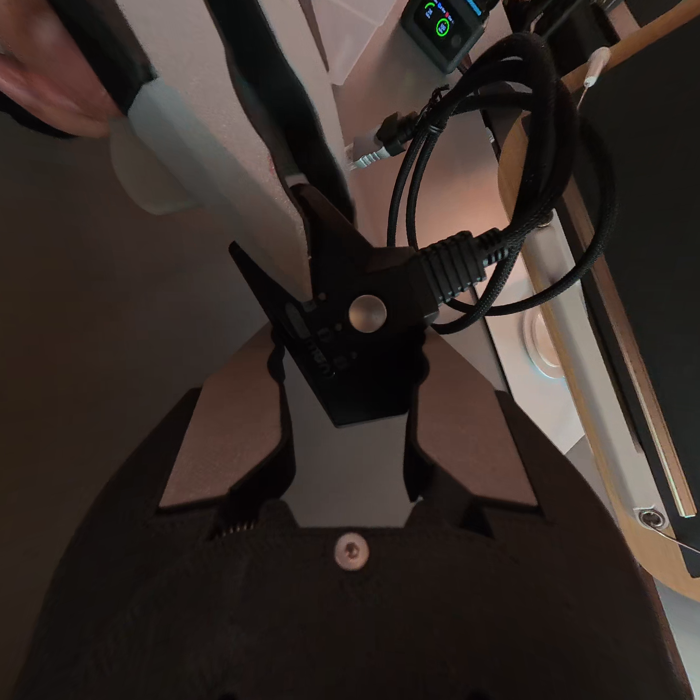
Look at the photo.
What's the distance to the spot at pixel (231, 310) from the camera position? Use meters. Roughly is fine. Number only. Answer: 0.17
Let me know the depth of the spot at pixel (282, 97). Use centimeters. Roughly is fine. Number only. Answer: 10
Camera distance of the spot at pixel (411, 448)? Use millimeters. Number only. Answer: 74
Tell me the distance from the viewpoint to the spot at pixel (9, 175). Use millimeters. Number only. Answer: 130
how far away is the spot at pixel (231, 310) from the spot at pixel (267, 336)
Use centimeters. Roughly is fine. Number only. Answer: 6
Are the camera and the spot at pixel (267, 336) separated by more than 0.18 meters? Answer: no
